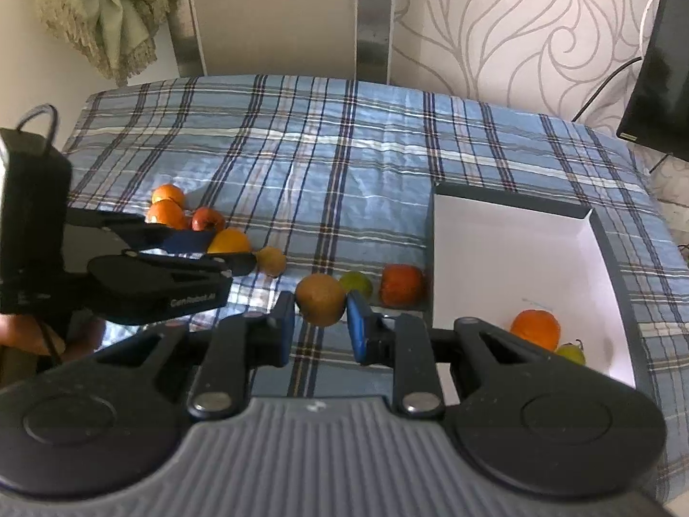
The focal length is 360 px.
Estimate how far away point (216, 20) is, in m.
0.537
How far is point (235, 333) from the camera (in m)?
0.082
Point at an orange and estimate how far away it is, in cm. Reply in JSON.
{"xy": [534, 325], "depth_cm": 20.2}
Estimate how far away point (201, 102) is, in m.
0.470
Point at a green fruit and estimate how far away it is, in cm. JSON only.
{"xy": [353, 280], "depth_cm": 25.6}
